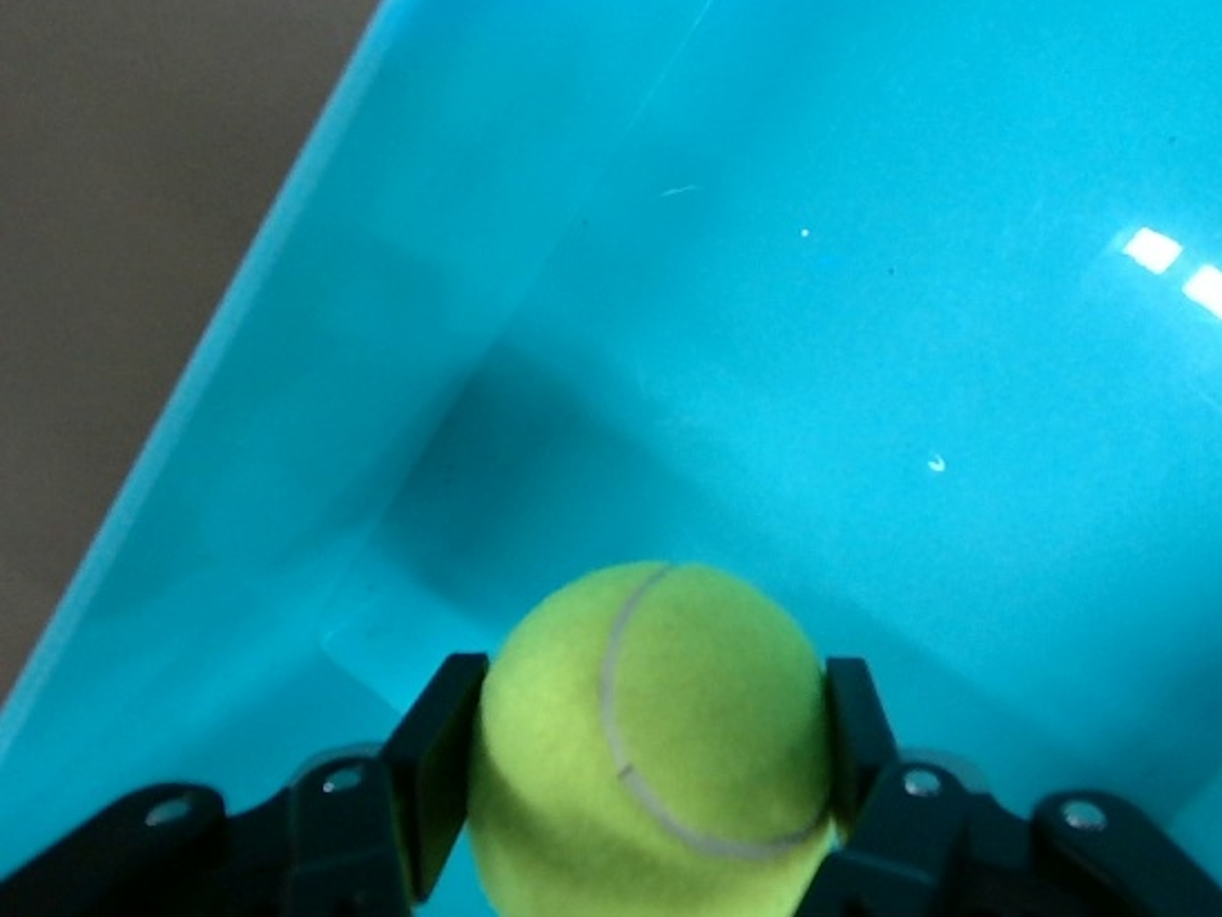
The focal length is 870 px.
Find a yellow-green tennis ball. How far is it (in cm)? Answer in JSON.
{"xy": [656, 728], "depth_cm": 12.2}
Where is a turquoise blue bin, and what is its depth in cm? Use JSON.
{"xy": [937, 293], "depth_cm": 20.8}
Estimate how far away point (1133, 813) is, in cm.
10.6
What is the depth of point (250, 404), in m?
0.149
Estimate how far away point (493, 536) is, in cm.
23.5
